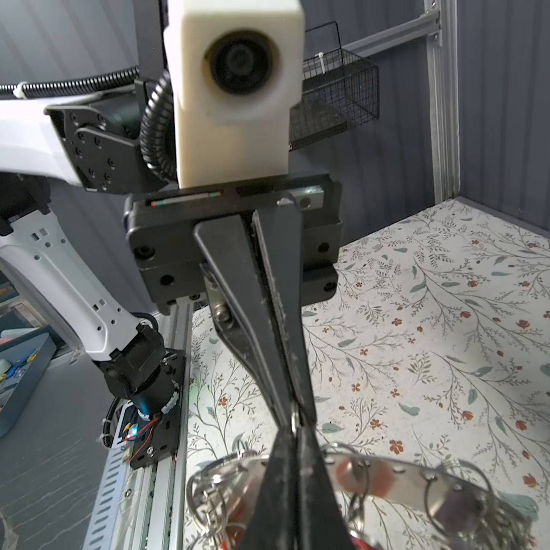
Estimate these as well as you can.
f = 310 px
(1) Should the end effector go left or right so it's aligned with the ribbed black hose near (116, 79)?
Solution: Left for the ribbed black hose near (116, 79).
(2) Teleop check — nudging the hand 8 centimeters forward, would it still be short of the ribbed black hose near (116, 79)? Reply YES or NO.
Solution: YES
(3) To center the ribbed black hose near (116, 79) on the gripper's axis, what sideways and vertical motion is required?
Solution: Move the gripper 12.8 centimeters left and 10.2 centimeters up.
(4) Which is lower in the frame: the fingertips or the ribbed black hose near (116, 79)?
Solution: The fingertips are lower in the frame.
